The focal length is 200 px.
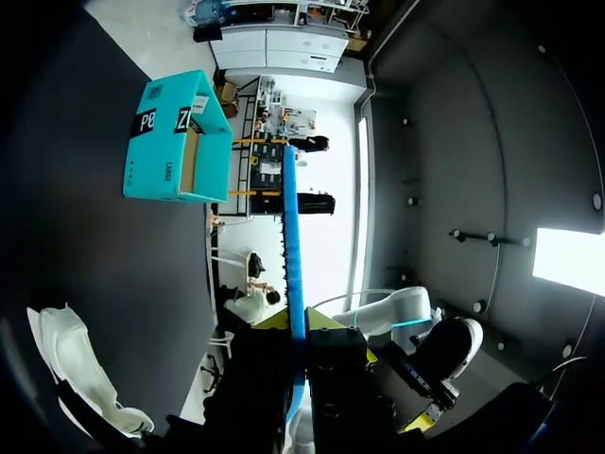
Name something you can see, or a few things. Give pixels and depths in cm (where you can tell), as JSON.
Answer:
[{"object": "insole", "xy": [291, 274]}, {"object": "shoebox", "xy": [170, 142], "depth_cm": 29.4}]

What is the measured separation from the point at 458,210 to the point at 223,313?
124.65 inches

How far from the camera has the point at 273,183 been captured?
2711mm

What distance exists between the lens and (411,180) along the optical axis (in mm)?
2981

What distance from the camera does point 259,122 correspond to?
263.6 centimetres

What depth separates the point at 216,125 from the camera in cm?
59.1

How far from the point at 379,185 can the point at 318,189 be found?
3.361 feet

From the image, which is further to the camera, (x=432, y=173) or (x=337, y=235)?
(x=337, y=235)

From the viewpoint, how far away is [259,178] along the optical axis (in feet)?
8.903

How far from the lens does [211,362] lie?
8.327ft

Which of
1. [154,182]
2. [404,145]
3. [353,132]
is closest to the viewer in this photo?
[154,182]

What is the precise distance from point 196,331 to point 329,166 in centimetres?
314.5

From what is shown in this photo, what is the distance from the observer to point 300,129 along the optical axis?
313.5cm

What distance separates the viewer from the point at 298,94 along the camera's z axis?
117.81 inches

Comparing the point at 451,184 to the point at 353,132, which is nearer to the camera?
the point at 451,184

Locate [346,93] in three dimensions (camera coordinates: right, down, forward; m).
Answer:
(0.820, -2.485, 2.878)

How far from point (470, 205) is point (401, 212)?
1.379 meters

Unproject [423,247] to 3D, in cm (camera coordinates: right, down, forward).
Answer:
(190.1, 23.4, 265.5)
